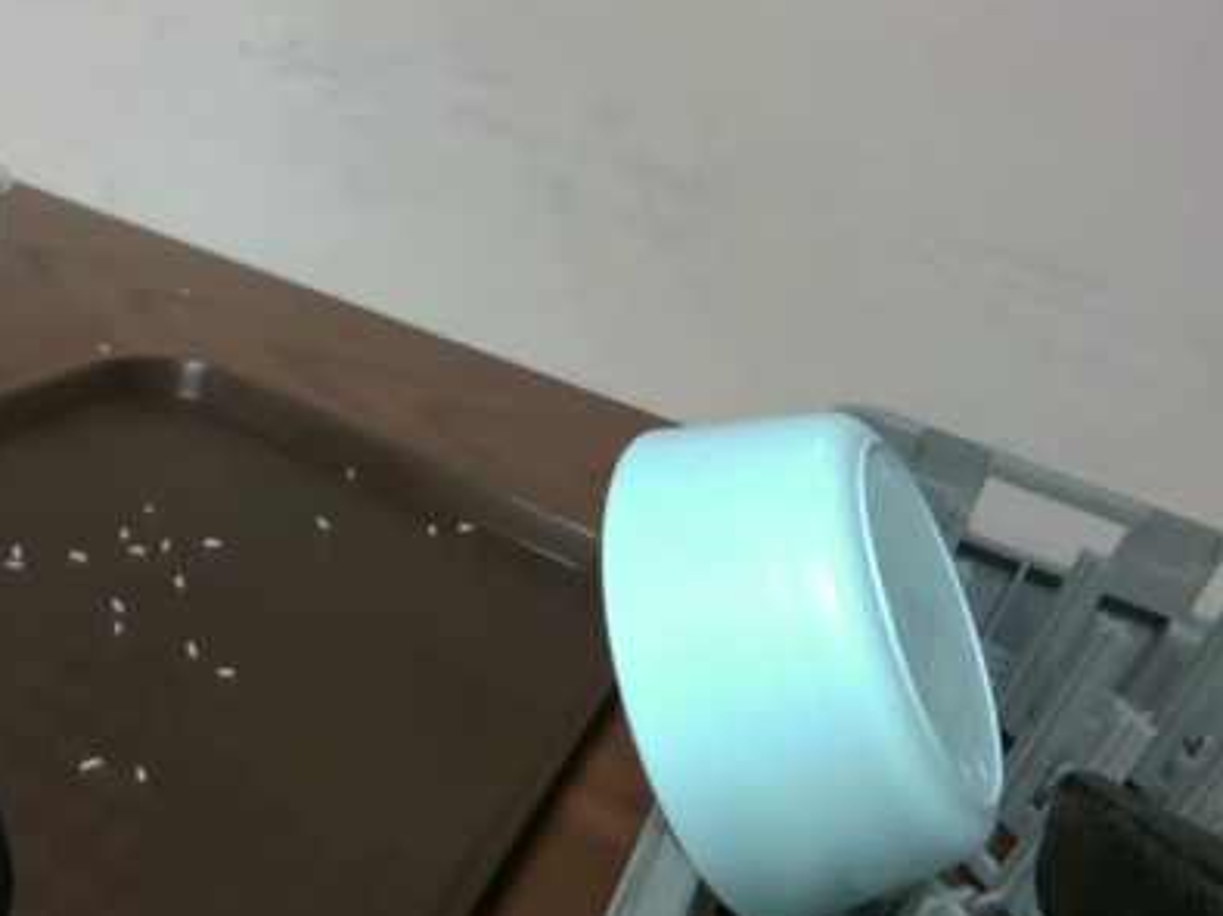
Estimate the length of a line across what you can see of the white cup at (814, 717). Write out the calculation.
Physical size: about 10.0 cm
Edge pixels: (723, 426), (871, 897)
Size in the image = sqrt((871 - 723)^2 + (897 - 426)^2) = 494 px
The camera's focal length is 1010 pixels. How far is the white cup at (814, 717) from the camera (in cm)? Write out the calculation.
Depth = focal length * physical size / size in the image = 1010 * 10.0 / 494 = 20.4 cm
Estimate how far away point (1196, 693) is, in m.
0.387
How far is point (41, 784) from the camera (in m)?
0.291
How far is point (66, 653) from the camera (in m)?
0.338
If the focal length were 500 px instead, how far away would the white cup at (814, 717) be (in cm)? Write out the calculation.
Depth = focal length * physical size / size in the image = 500 * 10.0 / 494 = 10.1 cm
